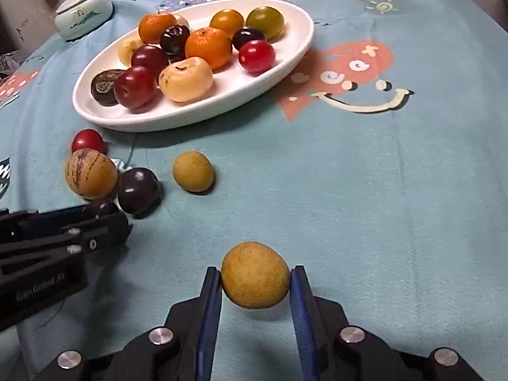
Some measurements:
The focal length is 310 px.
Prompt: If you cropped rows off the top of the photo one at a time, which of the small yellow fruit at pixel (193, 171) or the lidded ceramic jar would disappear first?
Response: the lidded ceramic jar

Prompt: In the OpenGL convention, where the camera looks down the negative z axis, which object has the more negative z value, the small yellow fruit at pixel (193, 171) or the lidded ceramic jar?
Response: the lidded ceramic jar

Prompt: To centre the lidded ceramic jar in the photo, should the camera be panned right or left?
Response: left

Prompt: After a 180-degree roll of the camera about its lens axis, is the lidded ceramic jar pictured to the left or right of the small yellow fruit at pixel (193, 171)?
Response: right

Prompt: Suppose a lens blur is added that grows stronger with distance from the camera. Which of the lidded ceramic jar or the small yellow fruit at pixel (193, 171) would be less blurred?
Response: the small yellow fruit

